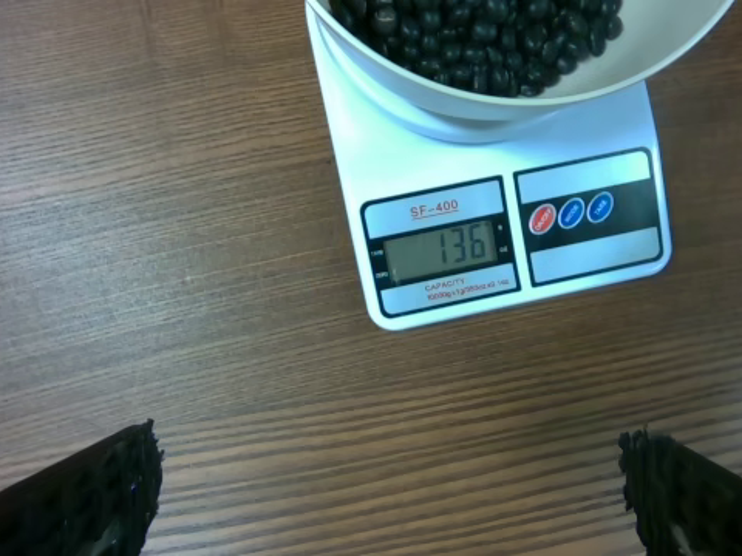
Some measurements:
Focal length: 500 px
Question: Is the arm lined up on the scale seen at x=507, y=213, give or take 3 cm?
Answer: No

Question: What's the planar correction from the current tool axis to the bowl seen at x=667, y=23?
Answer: Roughly 9.6 cm right and 7.6 cm up.

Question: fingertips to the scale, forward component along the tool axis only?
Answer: Approximately 15.5 cm.

